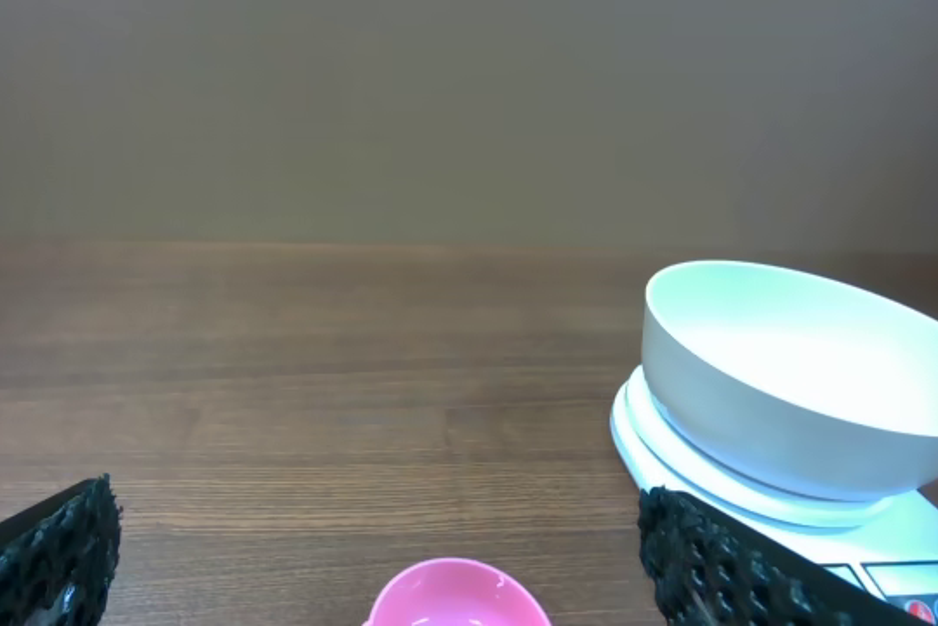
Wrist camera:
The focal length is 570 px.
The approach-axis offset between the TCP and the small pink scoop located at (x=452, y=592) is 95 millimeters.
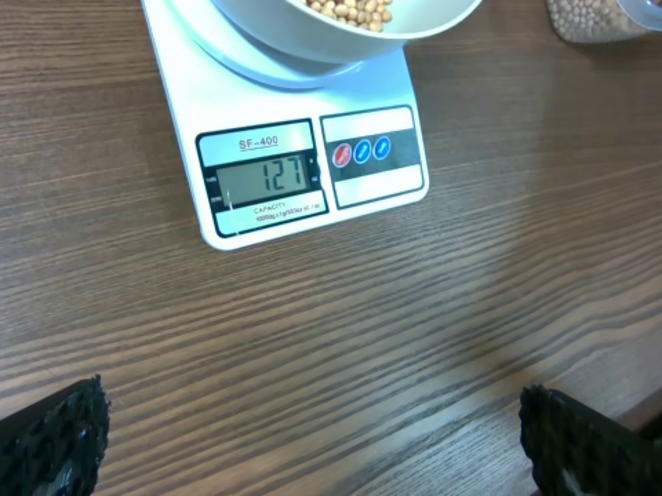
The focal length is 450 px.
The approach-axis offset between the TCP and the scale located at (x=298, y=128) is 186 millimeters.
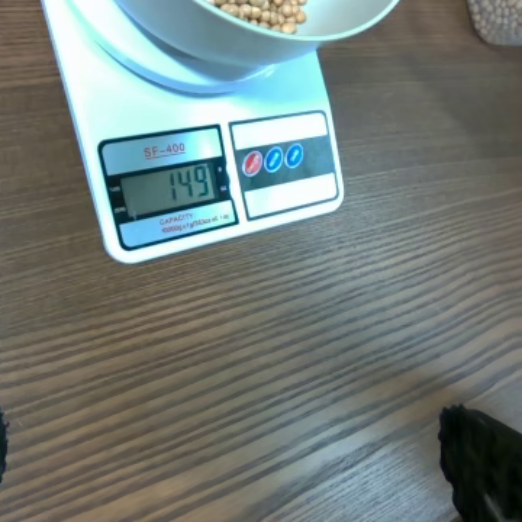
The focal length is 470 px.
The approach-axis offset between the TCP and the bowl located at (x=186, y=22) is 136 millimeters.
